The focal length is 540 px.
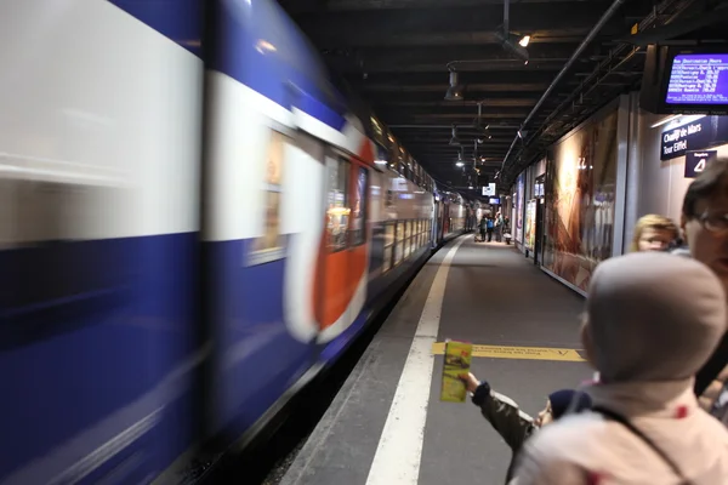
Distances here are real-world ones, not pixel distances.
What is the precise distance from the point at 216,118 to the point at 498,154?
22178mm

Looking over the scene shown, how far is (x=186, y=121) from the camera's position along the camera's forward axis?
7.98ft

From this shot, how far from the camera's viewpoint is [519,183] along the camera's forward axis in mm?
27828

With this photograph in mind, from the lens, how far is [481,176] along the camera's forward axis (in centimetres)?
3778

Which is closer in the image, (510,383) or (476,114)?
(510,383)

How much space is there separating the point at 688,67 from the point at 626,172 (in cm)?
375

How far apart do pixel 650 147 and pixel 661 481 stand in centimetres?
875

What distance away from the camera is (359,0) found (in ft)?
21.9

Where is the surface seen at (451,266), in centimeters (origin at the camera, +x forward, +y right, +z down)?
(1667, 270, 73)

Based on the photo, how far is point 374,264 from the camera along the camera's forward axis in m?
7.23

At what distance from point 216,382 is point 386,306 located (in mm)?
7265

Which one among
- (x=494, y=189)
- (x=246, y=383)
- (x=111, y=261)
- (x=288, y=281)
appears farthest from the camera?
(x=494, y=189)

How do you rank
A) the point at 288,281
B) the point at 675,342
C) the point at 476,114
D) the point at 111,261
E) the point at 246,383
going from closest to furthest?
the point at 675,342 < the point at 111,261 < the point at 246,383 < the point at 288,281 < the point at 476,114

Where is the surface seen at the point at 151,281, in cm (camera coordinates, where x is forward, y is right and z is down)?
(219, -86, 16)

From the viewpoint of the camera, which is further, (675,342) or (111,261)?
(111,261)

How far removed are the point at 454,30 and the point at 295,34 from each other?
3740 mm

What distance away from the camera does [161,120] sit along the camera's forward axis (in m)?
2.24

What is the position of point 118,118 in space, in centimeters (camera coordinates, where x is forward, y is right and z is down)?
(198, -89, -45)

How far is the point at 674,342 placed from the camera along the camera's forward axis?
40.3 inches

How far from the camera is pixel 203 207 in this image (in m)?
2.59

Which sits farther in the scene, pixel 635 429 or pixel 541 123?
pixel 541 123

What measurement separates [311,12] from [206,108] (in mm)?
5317

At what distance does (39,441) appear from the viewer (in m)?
1.68
